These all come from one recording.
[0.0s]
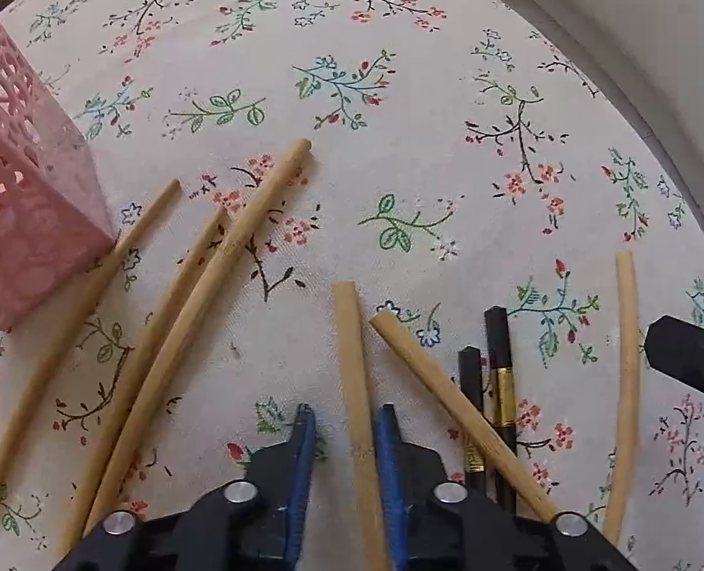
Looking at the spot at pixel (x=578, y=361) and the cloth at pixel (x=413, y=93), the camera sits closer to the spot at pixel (x=578, y=361).
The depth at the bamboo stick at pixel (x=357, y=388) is 12.3 centimeters.
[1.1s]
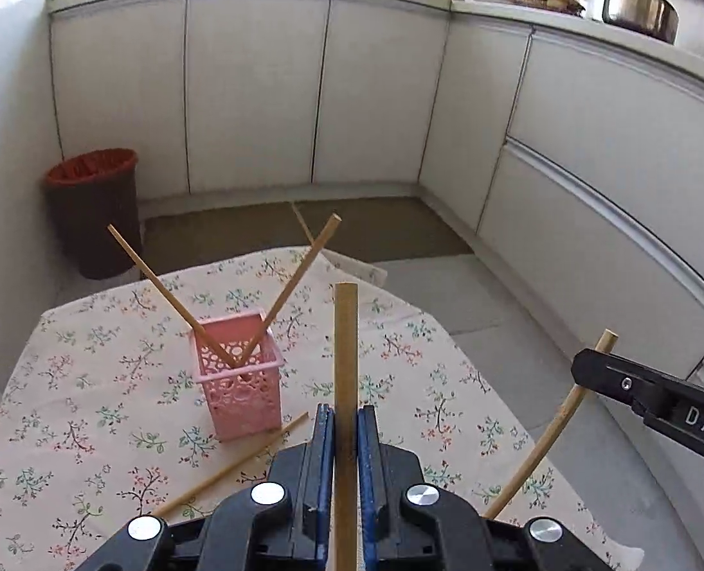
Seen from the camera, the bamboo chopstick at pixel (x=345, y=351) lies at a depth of 12.6 centimeters.
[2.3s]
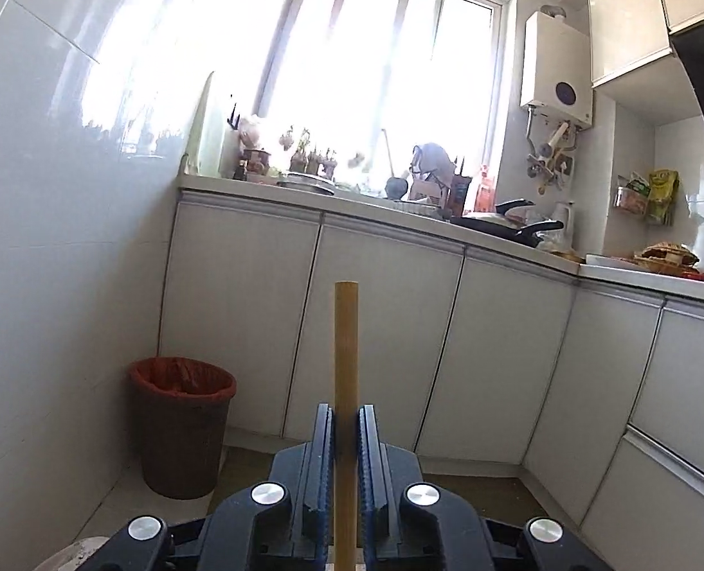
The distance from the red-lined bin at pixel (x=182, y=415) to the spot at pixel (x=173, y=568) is 81.8 centimeters.
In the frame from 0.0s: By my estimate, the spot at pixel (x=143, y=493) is 11.0 centimeters from the camera.
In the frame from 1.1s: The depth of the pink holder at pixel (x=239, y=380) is 32.5 centimeters.
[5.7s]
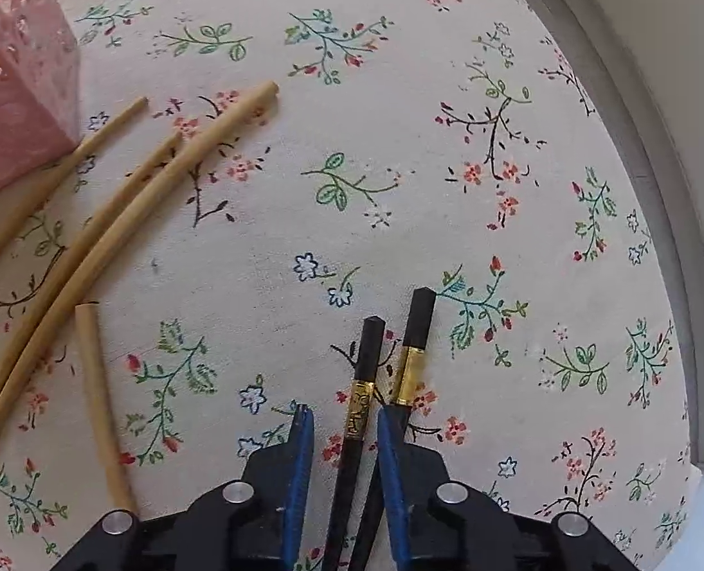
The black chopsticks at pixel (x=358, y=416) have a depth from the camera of 13.1 centimeters.
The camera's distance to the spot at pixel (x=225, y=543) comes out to 5.8 centimeters.
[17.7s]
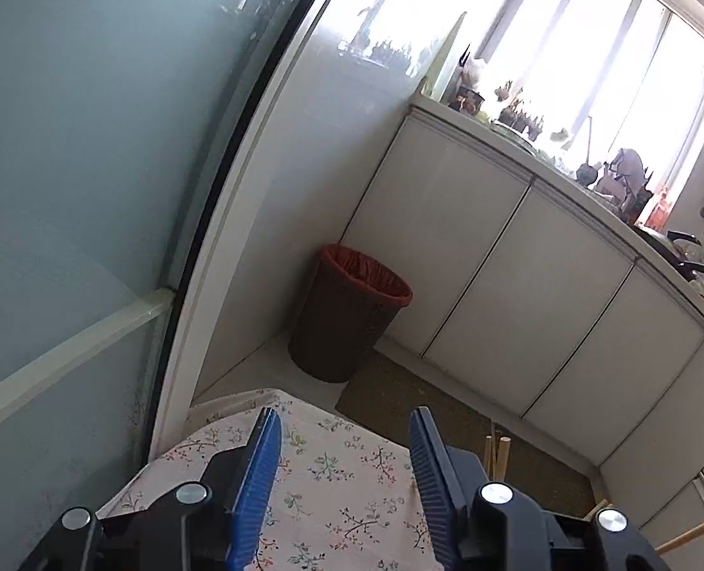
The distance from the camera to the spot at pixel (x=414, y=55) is 82.3 centimeters.
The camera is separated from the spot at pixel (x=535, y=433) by 119.3 centimeters.
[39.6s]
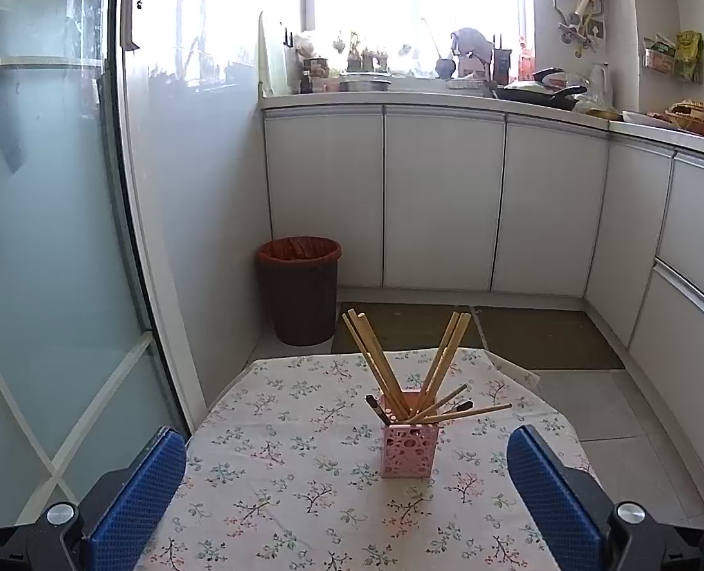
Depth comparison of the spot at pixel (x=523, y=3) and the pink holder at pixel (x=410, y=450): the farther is the spot at pixel (x=523, y=3).
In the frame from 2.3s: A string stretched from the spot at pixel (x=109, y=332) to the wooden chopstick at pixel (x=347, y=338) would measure 79.6 centimeters.
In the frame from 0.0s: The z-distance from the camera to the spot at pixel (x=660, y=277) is 14.9 centimeters.
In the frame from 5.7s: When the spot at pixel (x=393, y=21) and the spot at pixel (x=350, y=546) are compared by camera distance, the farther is the spot at pixel (x=393, y=21).
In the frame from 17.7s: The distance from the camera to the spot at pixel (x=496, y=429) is 121.6 centimeters.
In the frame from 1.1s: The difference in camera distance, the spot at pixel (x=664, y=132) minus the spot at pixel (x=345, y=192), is -85.3 centimeters.
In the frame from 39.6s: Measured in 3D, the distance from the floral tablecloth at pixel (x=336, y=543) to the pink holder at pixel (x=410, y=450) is 15.4 centimeters.
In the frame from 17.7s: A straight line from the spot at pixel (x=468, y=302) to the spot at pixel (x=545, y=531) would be 113.4 centimeters long.
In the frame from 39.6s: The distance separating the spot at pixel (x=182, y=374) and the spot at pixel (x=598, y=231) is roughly 141.9 centimeters.
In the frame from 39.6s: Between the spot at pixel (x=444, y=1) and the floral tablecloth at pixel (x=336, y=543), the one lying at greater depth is the spot at pixel (x=444, y=1).
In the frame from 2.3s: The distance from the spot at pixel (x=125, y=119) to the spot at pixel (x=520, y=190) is 155.9 centimeters.
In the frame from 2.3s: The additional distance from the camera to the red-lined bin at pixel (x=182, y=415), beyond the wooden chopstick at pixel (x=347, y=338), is 64.4 centimeters.
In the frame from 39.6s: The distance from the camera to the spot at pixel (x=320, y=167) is 130.1 centimeters.
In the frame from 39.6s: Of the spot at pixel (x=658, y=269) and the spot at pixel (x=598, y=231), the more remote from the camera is the spot at pixel (x=598, y=231).
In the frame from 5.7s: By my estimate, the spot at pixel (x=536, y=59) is 17.6 centimeters from the camera.
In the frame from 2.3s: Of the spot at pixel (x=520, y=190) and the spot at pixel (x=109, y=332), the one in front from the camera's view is the spot at pixel (x=109, y=332).
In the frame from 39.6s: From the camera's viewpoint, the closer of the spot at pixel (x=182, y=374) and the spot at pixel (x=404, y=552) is the spot at pixel (x=404, y=552).
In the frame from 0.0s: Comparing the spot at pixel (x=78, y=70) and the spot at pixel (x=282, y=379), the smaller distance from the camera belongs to the spot at pixel (x=282, y=379).
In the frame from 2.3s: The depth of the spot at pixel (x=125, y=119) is 61.8 centimeters.
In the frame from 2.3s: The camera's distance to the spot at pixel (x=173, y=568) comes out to 5.7 centimeters.
